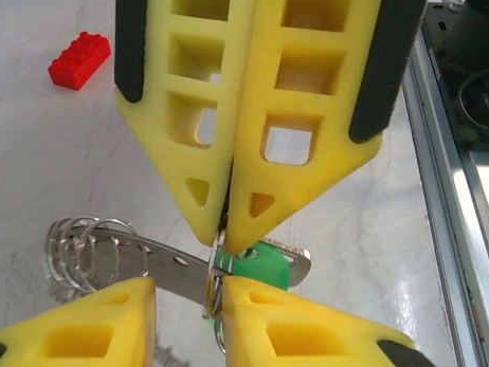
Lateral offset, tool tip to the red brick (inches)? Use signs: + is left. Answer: 4.1
